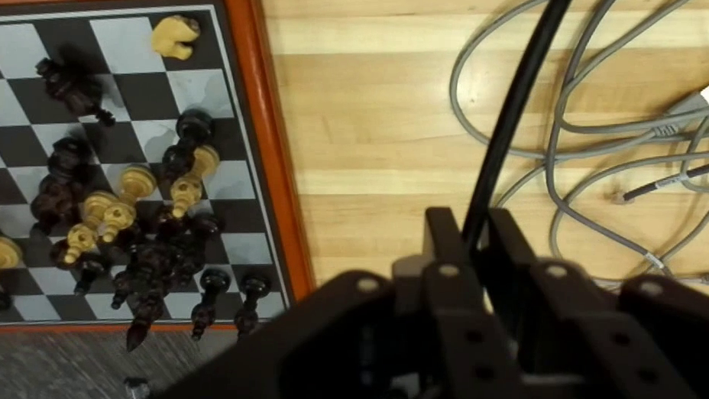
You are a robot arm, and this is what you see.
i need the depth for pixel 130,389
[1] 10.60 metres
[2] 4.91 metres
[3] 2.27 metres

3

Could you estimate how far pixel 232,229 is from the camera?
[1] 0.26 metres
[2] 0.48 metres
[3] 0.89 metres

2

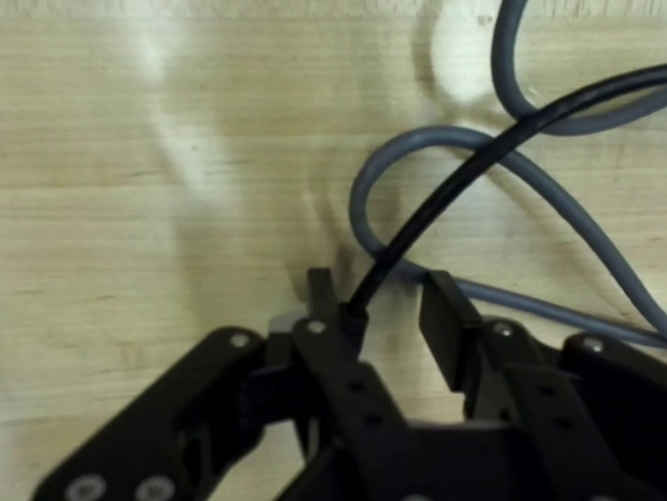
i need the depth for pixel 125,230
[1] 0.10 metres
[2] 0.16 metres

2

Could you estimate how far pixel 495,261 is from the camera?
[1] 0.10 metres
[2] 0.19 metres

2

